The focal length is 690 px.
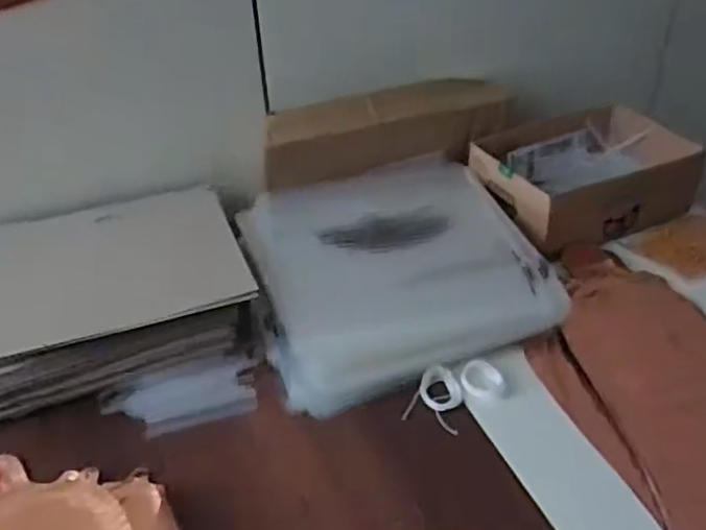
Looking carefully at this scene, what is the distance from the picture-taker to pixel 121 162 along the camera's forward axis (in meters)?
0.642

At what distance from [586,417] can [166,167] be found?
433mm

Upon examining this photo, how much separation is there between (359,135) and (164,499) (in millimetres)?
360

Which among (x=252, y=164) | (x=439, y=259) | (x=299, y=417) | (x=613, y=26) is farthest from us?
(x=613, y=26)

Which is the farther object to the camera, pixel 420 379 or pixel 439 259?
pixel 439 259

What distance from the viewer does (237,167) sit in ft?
2.221

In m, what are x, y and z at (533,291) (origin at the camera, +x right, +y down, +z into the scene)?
(0.142, 0.021, 0.543)

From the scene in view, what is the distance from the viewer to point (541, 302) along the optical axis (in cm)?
53.8

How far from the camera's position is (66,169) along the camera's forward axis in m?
0.627

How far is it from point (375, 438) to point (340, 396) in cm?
4.2

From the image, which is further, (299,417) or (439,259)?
(439,259)

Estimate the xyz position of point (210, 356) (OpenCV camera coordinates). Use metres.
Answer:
(-0.110, 0.070, 0.532)

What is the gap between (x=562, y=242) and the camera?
63.4 centimetres

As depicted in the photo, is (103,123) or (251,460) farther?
(103,123)

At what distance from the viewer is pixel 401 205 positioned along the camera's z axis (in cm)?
63.1

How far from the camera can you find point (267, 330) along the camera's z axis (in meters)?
0.548

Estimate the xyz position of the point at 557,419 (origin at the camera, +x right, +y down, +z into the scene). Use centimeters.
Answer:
(14.1, 10.7, 47.8)

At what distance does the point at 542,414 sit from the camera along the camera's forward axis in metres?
0.483

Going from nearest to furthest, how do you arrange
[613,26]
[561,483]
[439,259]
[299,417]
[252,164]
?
[561,483]
[299,417]
[439,259]
[252,164]
[613,26]

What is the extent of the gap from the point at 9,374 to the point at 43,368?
0.86 inches

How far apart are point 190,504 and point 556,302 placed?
1.005 feet

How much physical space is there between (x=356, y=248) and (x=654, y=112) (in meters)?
0.423

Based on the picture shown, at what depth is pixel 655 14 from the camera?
2.466 ft
